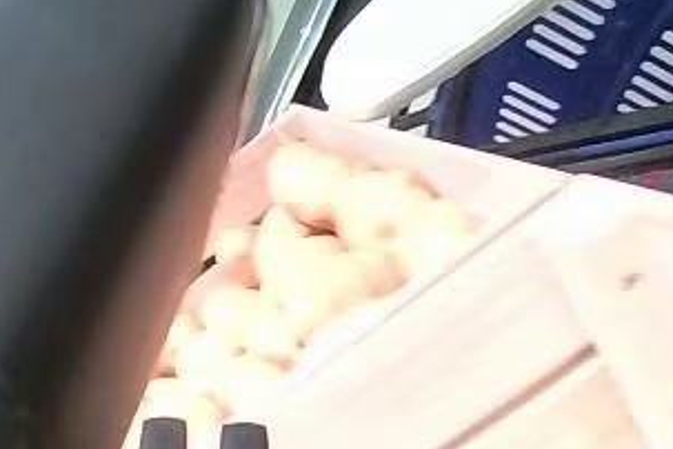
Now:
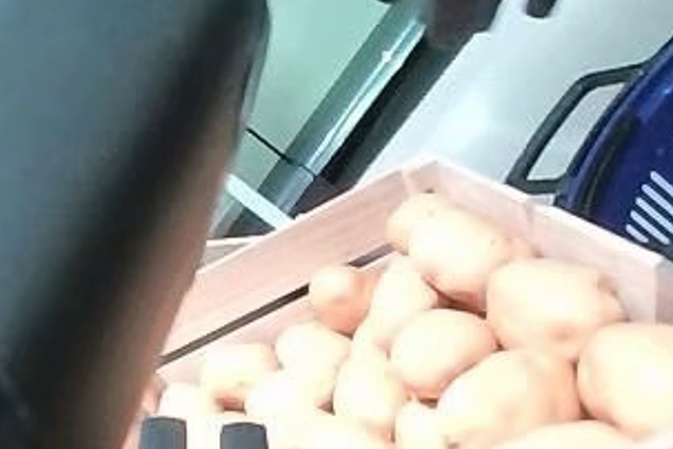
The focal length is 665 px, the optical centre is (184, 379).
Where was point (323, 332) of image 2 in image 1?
[236, 290]
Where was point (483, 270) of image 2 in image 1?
[327, 196]
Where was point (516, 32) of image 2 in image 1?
out of view
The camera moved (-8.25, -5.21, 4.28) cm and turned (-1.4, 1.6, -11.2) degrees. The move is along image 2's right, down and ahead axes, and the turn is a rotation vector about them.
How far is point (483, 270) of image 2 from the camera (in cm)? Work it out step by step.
Same point in image 1: (327, 196)
Lens distortion: small
Corrected for the turn = (327, 196) rotated by (1.4, -1.6, 11.2) degrees = (343, 209)
Parallax in x = 343 - 483 = -140 px
Pixels from centre = 343 - 184 = 159 px
Depth = (focal length * move right - pixels from centre * move ahead) / parallax = (665 * (-8.25) - 159 * 4.28) / (-140) = (-5486.25 - 680.52) / (-140) = -6166.77 / (-140) = 44.0 cm
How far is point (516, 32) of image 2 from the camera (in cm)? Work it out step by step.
Same point in image 1: out of view, so can't triangulate
Depth by eye ~ 153.2 cm
